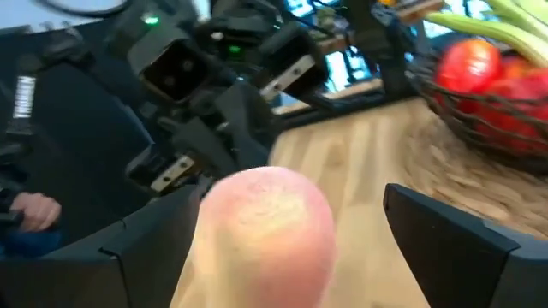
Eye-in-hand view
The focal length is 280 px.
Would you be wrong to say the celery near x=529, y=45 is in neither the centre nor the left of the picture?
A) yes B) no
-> B
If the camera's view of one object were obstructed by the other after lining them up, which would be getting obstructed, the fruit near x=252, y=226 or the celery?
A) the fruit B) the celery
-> B
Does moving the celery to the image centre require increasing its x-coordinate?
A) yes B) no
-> B
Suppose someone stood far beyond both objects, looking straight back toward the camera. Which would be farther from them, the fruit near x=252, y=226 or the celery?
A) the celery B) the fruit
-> B
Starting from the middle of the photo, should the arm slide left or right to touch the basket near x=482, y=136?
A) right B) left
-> A
